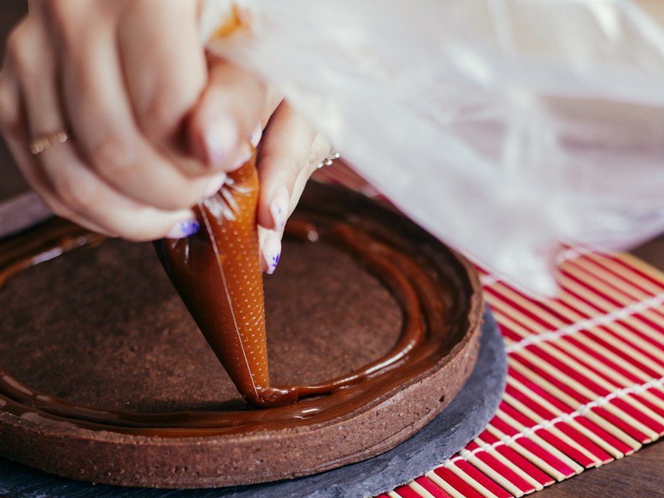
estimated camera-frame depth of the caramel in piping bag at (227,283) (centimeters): 63.7
